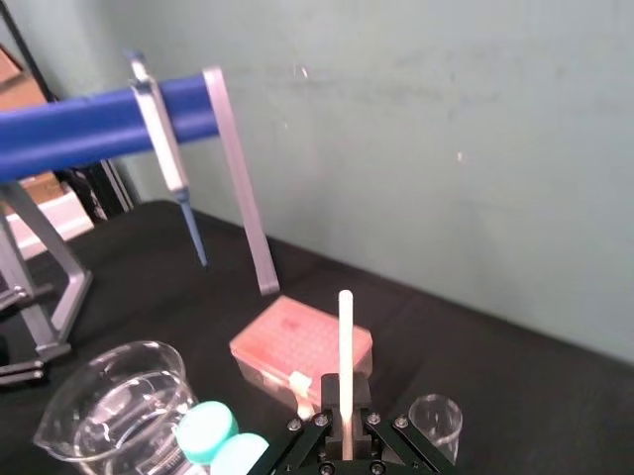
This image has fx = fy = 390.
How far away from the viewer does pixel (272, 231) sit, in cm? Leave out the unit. 113
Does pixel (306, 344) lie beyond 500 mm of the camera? no
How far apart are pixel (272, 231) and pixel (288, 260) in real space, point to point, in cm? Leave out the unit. 56
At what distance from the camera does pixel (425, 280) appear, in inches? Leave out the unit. 34
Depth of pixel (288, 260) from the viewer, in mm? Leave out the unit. 585
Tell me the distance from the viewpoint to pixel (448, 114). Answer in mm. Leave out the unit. 637
